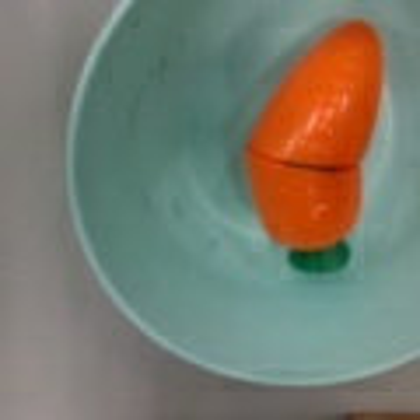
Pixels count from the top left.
- Whats the length of the orange vegetable near (306, 148)
A) 1 centimeter
B) 4 centimeters
C) 2 centimeters
D) 6 centimeters
- D) 6 centimeters
- the orange vegetable near (306, 148) how wide
Round it.
- 3 centimeters
